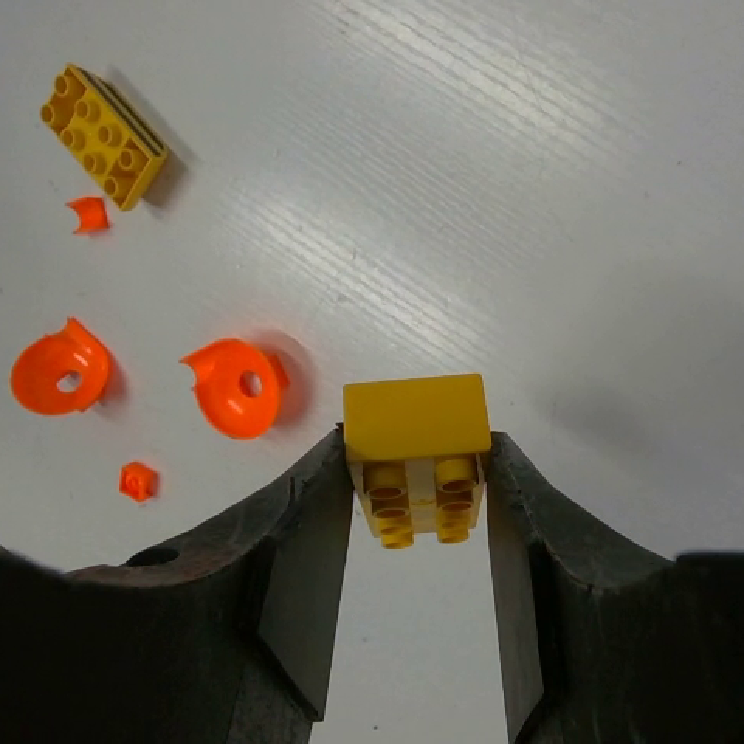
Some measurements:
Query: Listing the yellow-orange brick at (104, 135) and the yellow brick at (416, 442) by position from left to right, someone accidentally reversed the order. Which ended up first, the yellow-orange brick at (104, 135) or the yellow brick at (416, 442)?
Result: the yellow brick
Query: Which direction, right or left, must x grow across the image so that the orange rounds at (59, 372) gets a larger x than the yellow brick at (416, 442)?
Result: left
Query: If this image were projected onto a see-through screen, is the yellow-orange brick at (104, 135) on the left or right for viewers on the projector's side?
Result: left
